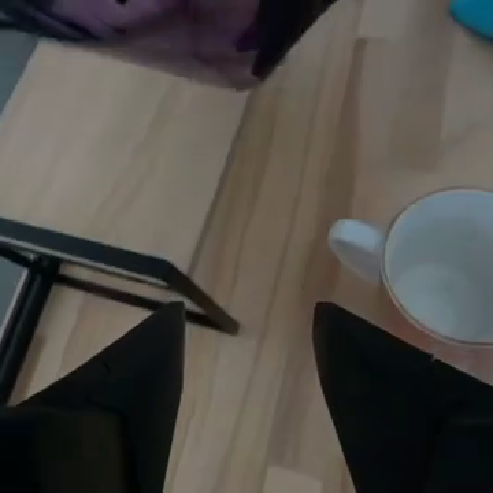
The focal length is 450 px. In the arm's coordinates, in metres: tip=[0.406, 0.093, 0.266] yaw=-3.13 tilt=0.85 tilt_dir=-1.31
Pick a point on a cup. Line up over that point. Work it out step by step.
Cup: pixel (464, 259)
Spot straight below the gripper: (324, 426)
Gap right in the picture ~ 0.093 m
Gap up in the picture ~ 0.075 m
Picture right, in the arm's axes = (cos(yaw), sin(yaw)) = (cos(-3.13), sin(-3.13)) = (-1.000, -0.012)
Picture up, in the arm's axes = (-sin(yaw), cos(yaw)) = (0.012, -1.000)
Move = gap right * picture right + gap up * picture up = 0.093 * (-1.000, -0.012) + 0.075 * (0.012, -1.000) = (-0.092, -0.076) m
New position = tip + move = (0.406, 0.093) + (-0.092, -0.076) = (0.314, 0.017) m
Distance to move = sqrt((-0.092)**2 + (-0.076)**2) = 0.119 m
Already lined up (within 0.02 m)? 0.119 >= 0.02, so no
